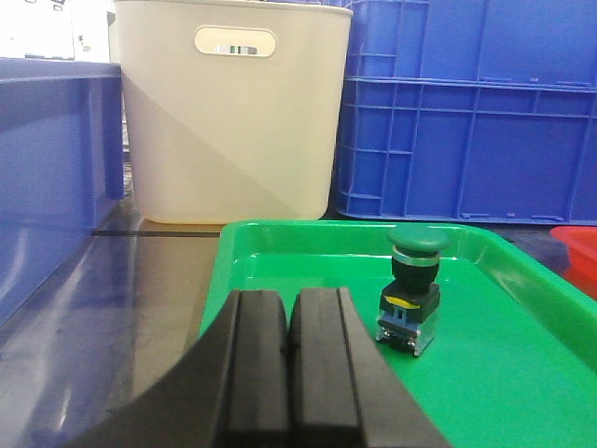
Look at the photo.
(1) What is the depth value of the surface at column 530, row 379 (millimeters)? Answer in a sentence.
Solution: The camera is separated from the surface at column 530, row 379 by 276mm.
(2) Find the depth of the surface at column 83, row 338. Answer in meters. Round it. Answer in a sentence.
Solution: The distance between the lens and the surface at column 83, row 338 is 0.30m.
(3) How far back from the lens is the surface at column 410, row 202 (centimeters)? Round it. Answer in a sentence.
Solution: Measured from the camera, the surface at column 410, row 202 is 55cm away.
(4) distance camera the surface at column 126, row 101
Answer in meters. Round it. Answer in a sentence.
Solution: The surface at column 126, row 101 appears at a camera distance of 0.48m.
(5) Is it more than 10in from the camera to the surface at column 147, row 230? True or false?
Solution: true
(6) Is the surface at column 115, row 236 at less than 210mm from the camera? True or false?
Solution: false
